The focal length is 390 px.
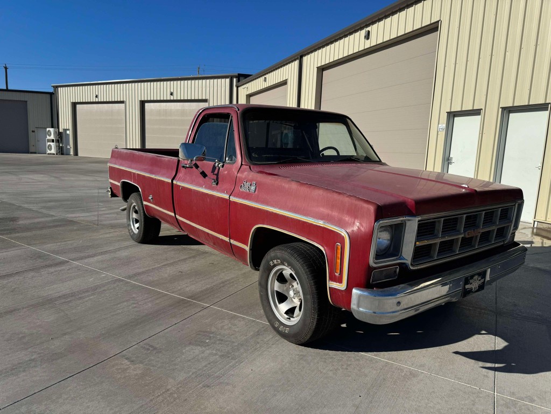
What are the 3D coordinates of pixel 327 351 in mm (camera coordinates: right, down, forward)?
(398, 1103, 2996)

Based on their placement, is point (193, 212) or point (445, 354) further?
point (193, 212)

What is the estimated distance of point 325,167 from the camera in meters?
3.56

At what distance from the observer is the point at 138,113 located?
2620 centimetres

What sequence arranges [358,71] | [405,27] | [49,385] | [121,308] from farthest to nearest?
[358,71], [405,27], [121,308], [49,385]

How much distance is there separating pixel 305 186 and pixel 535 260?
4.36 m

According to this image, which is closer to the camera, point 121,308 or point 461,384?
point 461,384

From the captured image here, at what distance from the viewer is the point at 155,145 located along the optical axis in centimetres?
2548

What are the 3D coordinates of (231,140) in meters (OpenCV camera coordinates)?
(-0.43, -0.65, 3.86)

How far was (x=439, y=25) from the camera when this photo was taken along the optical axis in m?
8.66

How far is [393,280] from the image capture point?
8.40 ft

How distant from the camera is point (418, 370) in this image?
277 centimetres

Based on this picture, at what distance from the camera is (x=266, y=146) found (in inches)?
150

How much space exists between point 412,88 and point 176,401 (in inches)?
366

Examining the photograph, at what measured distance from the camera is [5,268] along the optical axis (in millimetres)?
4637

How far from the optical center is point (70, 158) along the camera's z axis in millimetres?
27703

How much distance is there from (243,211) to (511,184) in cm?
651

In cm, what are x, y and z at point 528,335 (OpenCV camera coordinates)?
(216, 109, 333)

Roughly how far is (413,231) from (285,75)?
13775 millimetres

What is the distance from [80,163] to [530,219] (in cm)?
2370

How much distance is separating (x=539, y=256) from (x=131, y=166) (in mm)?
6038

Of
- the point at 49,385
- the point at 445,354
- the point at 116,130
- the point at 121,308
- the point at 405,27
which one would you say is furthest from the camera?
the point at 116,130

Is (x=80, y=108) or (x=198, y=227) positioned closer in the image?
(x=198, y=227)
